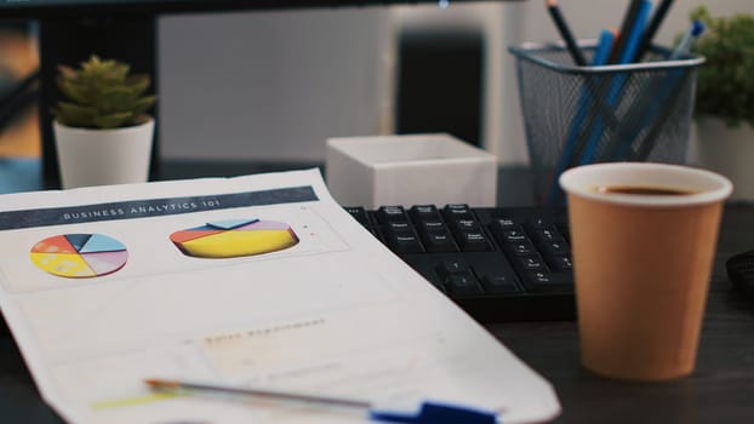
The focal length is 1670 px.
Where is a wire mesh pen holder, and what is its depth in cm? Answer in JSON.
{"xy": [601, 110], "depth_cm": 111.0}
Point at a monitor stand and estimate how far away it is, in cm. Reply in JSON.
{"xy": [76, 51], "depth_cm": 122.2}
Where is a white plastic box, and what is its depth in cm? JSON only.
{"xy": [410, 171], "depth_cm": 107.3}
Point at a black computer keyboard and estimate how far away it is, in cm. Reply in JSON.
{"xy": [484, 256], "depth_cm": 96.1}
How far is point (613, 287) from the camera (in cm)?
82.9
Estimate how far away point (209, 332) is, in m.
0.84
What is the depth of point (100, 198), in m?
0.99
